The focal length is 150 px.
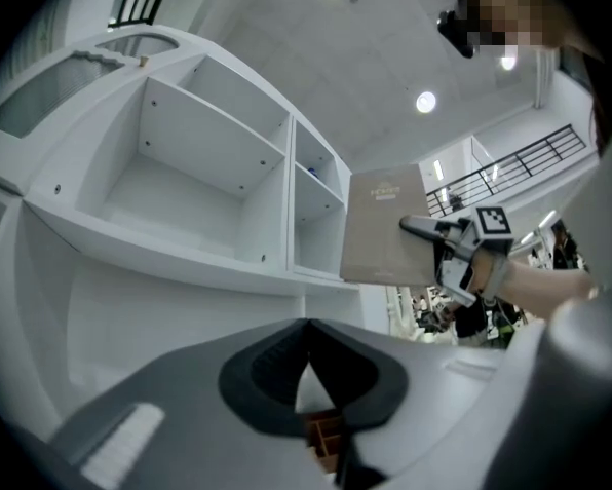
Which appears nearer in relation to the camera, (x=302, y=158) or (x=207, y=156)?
(x=207, y=156)

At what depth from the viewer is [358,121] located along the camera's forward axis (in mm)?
3445

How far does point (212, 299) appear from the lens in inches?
14.72

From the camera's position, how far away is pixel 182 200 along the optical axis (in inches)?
14.54

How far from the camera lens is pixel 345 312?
47.0cm

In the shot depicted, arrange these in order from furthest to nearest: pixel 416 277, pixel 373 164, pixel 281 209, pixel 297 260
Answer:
pixel 373 164
pixel 297 260
pixel 281 209
pixel 416 277

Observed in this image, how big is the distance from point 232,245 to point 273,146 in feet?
1.022

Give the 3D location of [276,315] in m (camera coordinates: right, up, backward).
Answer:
(-0.100, -0.246, -0.504)

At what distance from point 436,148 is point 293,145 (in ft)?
20.851

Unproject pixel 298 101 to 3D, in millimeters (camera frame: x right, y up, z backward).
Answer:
(-176, 3510, -2955)

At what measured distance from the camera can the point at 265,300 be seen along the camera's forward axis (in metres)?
0.494

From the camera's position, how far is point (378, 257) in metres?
0.276

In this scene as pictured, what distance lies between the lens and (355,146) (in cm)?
413.0

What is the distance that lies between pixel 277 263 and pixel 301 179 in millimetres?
302

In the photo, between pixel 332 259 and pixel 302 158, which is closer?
pixel 332 259

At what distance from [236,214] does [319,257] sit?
341 mm

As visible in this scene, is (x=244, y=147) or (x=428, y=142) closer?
(x=244, y=147)

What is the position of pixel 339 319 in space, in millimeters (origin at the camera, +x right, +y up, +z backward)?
(110, -248, -478)

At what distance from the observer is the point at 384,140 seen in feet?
12.625

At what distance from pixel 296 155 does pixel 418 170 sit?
56.6 cm

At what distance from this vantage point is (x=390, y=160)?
14.167 feet

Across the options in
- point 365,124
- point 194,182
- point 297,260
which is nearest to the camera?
point 194,182

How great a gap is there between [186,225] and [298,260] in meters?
0.428
